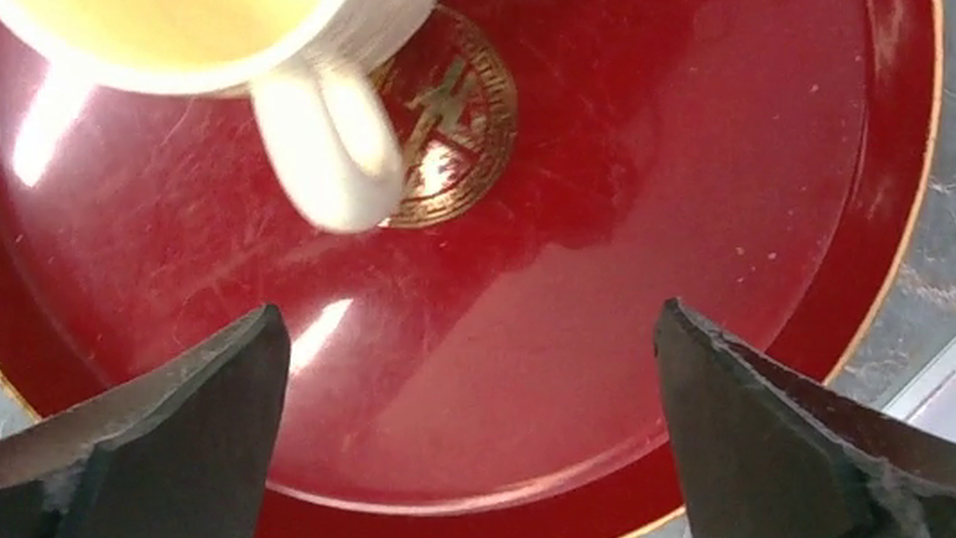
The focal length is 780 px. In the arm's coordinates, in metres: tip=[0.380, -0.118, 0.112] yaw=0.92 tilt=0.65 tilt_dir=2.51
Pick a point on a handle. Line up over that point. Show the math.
Handle: pixel (329, 144)
Where the gripper would land: (478, 214)
Gap right in the picture ≈ -0.031 m
Gap up in the picture ≈ 0.031 m
Picture right, in the arm's axes = (cos(yaw), sin(yaw)) = (cos(0.92), sin(0.92)) = (0.606, 0.796)
Picture up, in the arm's axes = (-sin(yaw), cos(yaw)) = (-0.796, 0.606)
Move = gap right × picture right + gap up × picture up = -0.031 × (0.606, 0.796) + 0.031 × (-0.796, 0.606) = (-0.043, -0.006) m
New position = tip + move = (0.380, -0.118) + (-0.043, -0.006) = (0.337, -0.124) m
Length of the move = √((-0.043)² + (-0.006)²) = 0.043 m
Lined up before moving (within 0.02 m)? 0.043 ≥ 0.02, so no
